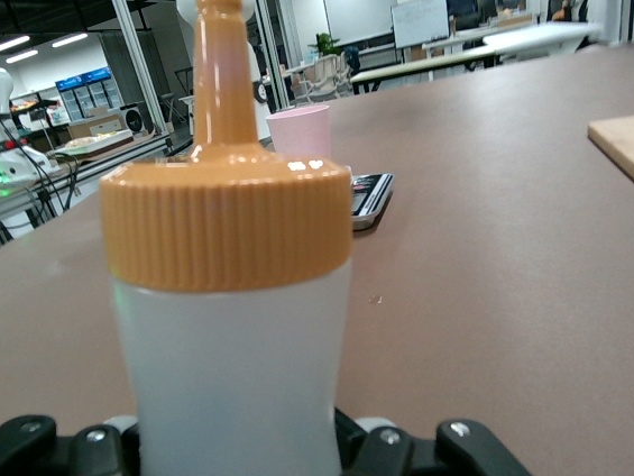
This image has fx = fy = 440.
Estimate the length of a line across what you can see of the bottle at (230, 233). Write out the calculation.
Actual size: about 5.3 cm
Opposite edges: (104, 233), (350, 233)
Size in pixels = 350 - 104 = 246 px
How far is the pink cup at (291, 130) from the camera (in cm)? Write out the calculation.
Actual size: about 6.8 cm
Opposite edges: (270, 130), (329, 130)
Size in pixels = 329 - 270 = 59 px
Distance = focal length * actual size / size in pixels = 440 * 6.8 / 59 = 50.7 cm
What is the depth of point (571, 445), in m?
0.189
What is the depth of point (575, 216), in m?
0.379
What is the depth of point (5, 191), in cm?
142.9
